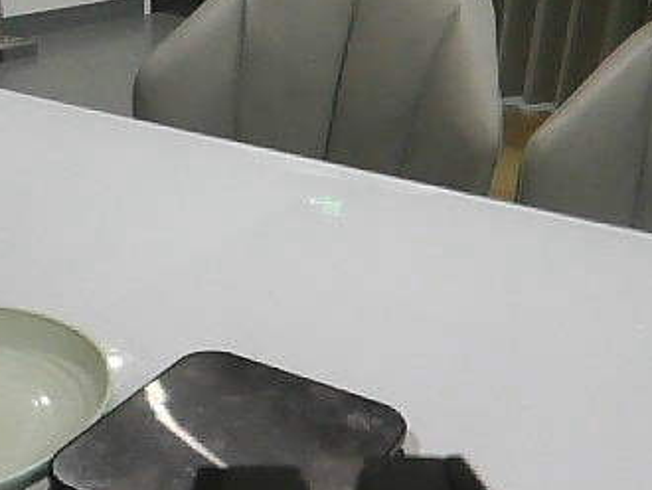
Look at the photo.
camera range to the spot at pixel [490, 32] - 1.20 meters.
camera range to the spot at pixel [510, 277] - 0.77 meters.
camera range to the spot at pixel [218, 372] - 0.53 meters.
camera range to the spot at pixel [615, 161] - 1.12 meters.
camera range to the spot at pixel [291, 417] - 0.50 meters.
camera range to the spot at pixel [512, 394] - 0.61 meters.
